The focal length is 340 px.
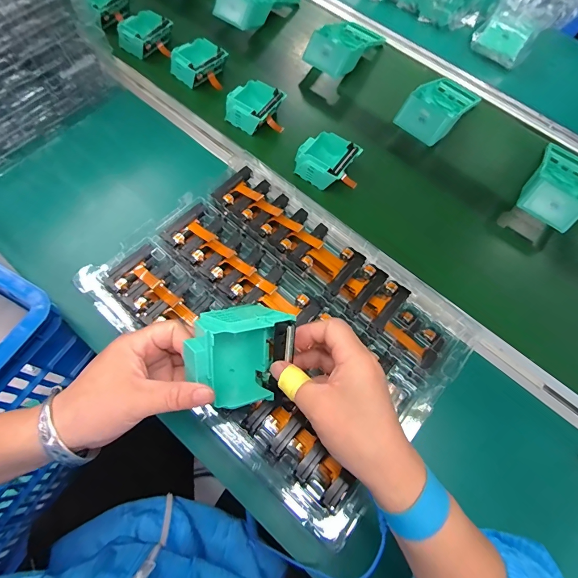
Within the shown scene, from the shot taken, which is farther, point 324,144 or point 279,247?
point 324,144

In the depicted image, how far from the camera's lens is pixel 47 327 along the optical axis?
37.5 cm

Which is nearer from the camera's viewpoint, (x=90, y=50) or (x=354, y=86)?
(x=90, y=50)

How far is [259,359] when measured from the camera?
287 millimetres

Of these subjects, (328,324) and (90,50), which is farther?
(90,50)

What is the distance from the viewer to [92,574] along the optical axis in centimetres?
24.6

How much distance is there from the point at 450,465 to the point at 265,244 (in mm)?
437

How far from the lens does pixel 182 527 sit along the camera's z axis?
40.9cm

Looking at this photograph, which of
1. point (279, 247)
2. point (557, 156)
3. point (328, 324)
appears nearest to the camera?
point (328, 324)

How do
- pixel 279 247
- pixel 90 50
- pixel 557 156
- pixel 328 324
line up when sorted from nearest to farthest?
pixel 328 324
pixel 279 247
pixel 90 50
pixel 557 156

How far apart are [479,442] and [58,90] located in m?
0.793

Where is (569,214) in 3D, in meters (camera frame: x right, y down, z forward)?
(0.408, -0.108, 0.496)

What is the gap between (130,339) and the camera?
26.2 cm

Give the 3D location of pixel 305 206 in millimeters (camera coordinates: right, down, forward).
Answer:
(21, -108, 448)

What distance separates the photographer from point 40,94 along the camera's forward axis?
18.75 inches

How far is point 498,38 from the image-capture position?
0.661 meters

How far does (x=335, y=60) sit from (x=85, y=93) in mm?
413

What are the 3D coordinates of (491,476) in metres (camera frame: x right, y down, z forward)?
(0.277, 0.256, 0.466)

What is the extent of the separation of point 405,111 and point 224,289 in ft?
1.372

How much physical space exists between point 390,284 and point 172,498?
1.298 feet

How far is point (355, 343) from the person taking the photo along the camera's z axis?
249 mm

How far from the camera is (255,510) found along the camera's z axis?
35.5 cm

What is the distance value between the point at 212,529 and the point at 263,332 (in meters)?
0.318
